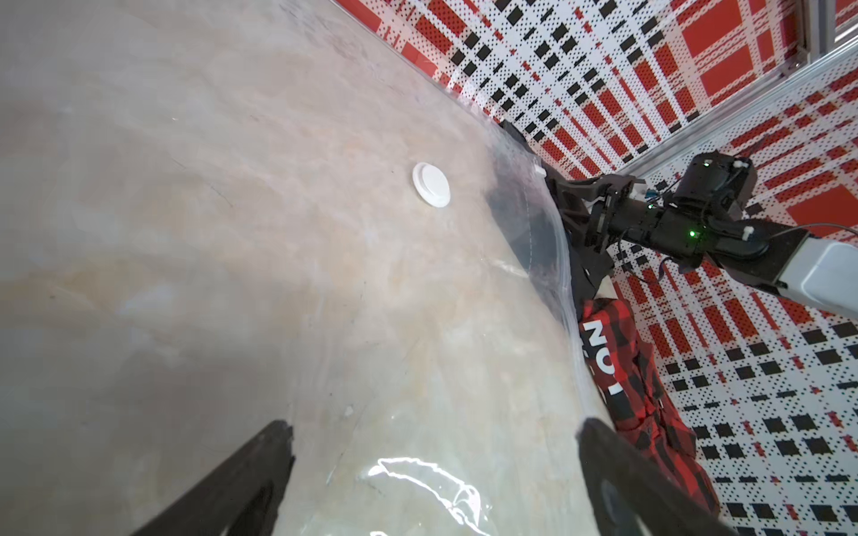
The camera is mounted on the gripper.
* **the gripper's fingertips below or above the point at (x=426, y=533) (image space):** above
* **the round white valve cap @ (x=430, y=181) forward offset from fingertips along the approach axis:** 0.30 m
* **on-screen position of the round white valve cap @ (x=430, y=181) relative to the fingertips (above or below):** above
